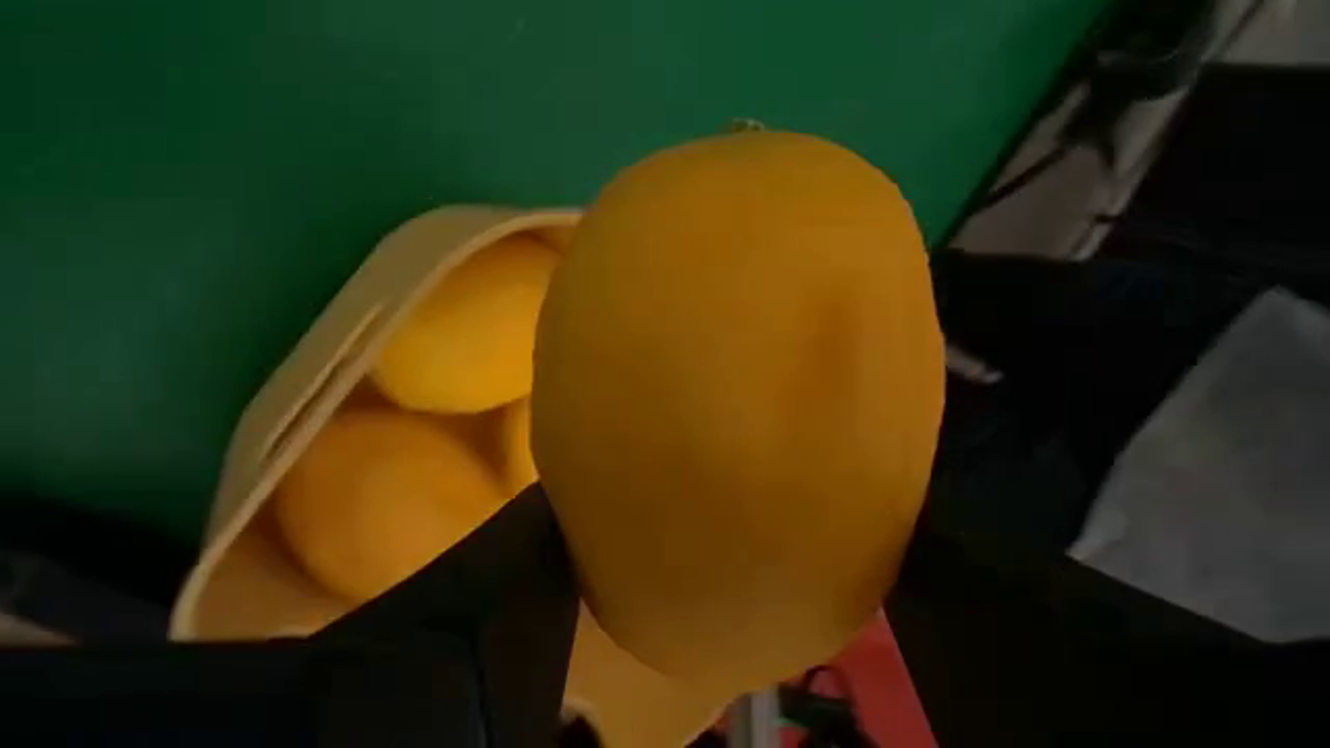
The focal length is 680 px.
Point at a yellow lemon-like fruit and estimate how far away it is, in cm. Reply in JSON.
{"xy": [736, 397], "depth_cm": 7.0}
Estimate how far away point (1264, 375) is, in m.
0.59
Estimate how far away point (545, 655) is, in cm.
7.9
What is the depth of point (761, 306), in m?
0.07
